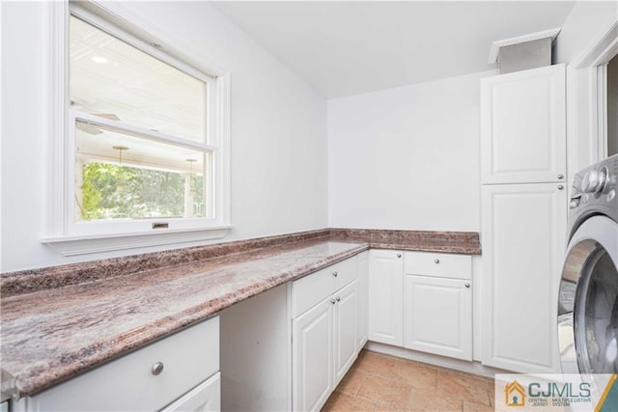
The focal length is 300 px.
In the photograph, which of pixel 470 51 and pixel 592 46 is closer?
pixel 592 46

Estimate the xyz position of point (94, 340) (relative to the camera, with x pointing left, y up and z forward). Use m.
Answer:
(0.47, -0.29, 0.64)

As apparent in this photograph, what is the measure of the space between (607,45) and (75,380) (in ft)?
7.87

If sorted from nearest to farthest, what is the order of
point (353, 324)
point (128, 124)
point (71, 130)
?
point (71, 130)
point (128, 124)
point (353, 324)

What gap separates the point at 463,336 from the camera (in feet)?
6.89

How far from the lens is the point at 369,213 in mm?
2922

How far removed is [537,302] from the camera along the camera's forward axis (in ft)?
6.21

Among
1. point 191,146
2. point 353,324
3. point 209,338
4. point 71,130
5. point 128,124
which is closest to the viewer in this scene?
point 209,338

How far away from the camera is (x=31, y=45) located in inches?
39.6

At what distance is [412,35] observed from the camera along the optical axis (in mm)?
1990

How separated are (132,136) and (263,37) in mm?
1165

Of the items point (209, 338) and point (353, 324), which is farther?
point (353, 324)

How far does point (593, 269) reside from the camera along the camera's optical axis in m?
0.91

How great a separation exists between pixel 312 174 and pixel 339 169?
402 millimetres

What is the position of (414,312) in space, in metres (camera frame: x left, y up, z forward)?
(-0.80, -0.80, 2.23)

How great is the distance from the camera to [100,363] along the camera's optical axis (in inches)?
24.9

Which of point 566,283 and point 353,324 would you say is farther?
point 353,324

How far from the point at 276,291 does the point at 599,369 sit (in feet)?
3.56

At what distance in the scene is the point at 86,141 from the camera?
121 centimetres

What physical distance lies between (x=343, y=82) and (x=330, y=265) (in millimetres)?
1808

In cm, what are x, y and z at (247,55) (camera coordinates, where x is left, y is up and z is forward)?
(41, 101, 199)

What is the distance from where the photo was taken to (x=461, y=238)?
2.52m

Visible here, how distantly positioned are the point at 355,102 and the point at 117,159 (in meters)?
2.30
